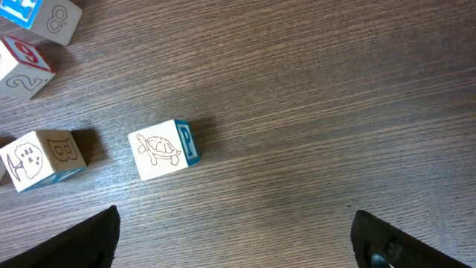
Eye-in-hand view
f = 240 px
If you subtract the horizontal image position of the cream cube located at [42, 157] from that of the turtle cube located at [162, 142], measured from the left edge, is the result positive? -> yes
Splitting the image with a vertical line between the cream cube located at [42, 157] and the turtle cube located at [162, 142], is the turtle cube located at [162, 142] in the right or left part? -> right
Left or right: which direction should I push the red-numbered cube located at [27, 73] to close its gap with the photo's centre line? -> right
Reading the image line by line, starting at the top like a page of text, which of the turtle cube located at [162, 142] or the red-numbered cube located at [27, 73] comes later? -> the turtle cube
